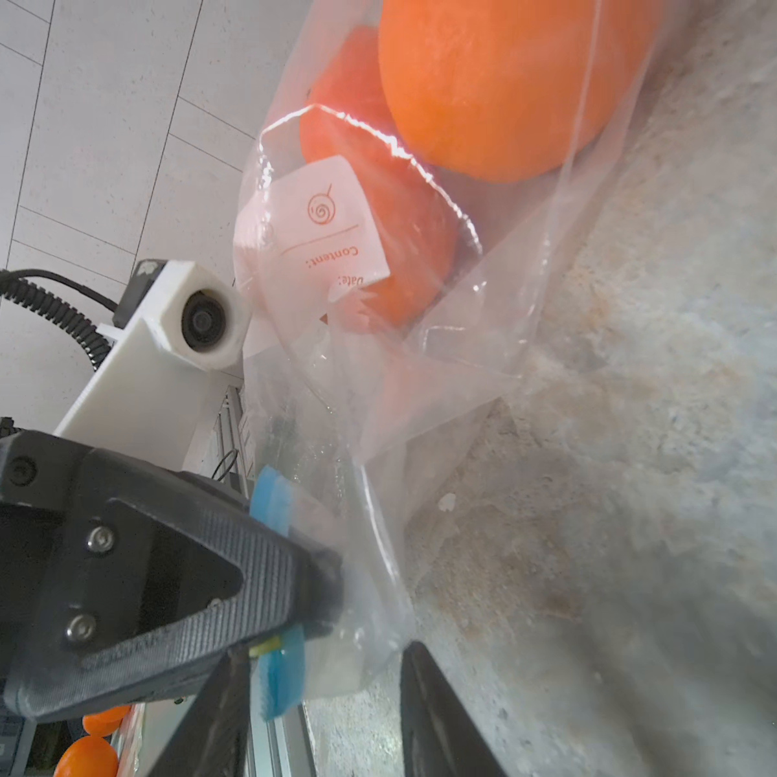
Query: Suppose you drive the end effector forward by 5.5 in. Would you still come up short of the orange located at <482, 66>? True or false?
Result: false
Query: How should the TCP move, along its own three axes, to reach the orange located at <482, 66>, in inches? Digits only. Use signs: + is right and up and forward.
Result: 1.6, 4.4, 3.3
